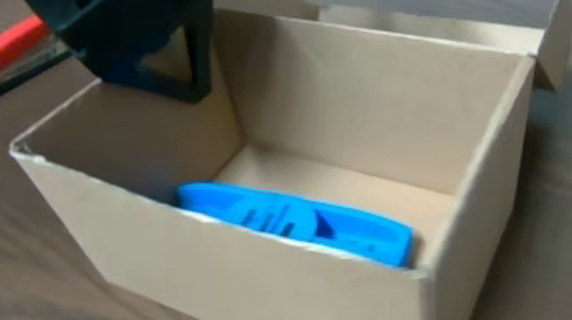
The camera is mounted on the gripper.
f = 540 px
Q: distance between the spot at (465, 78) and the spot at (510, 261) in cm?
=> About 9.8 cm, straight-line.
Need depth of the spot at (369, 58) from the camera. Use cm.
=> The camera is 27.5 cm from the spot at (369, 58).
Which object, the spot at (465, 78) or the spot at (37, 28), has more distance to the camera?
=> It's the spot at (37, 28).
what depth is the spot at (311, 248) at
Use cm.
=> That's 16.8 cm.
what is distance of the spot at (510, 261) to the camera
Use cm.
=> Estimated at 26.3 cm.
